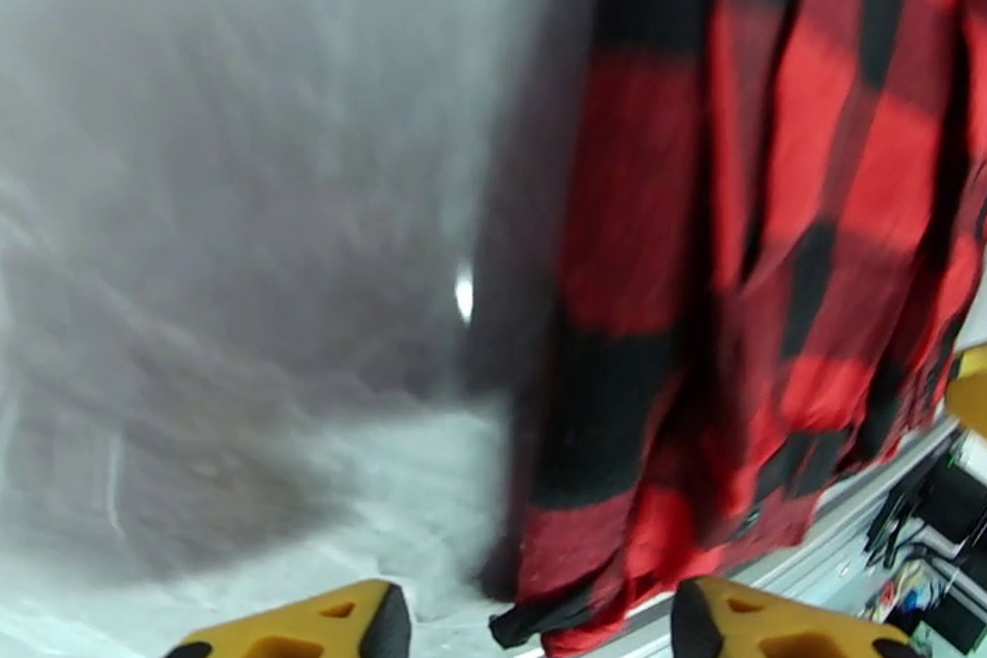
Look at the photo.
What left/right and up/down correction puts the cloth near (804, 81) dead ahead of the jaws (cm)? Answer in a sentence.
The alignment correction needed for the cloth in the gripper's frame is 4.3 centimetres right and 8.0 centimetres up.
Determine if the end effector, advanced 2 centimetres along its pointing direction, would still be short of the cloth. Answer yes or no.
Yes.
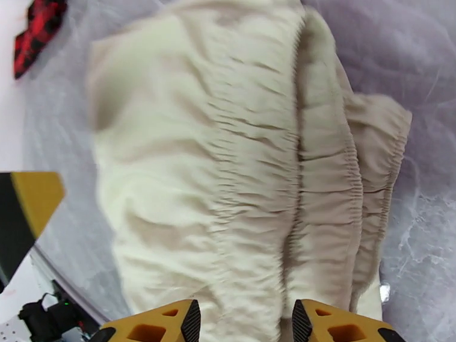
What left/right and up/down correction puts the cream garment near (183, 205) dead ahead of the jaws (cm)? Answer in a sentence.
The alignment correction needed for the cream garment near (183, 205) in the gripper's frame is 4.0 centimetres left and 0.3 centimetres up.
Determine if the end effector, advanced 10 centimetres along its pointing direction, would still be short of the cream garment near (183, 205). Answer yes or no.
No.
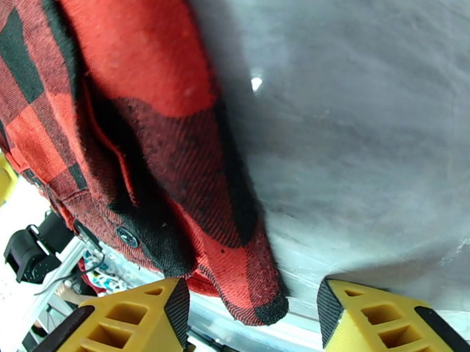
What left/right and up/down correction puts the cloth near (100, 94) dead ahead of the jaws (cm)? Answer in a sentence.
The alignment correction needed for the cloth near (100, 94) in the gripper's frame is 3.7 centimetres left and 7.1 centimetres up.
